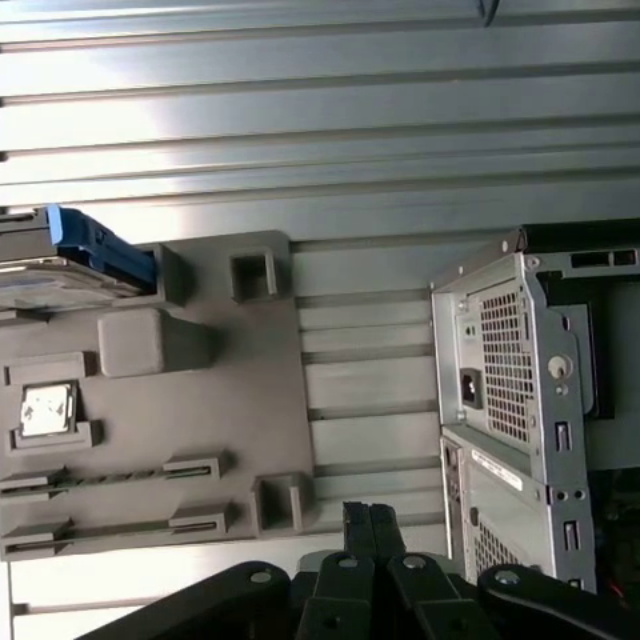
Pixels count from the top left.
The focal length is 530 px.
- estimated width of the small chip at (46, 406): 3.4 centimetres.
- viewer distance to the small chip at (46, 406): 35.1 centimetres.
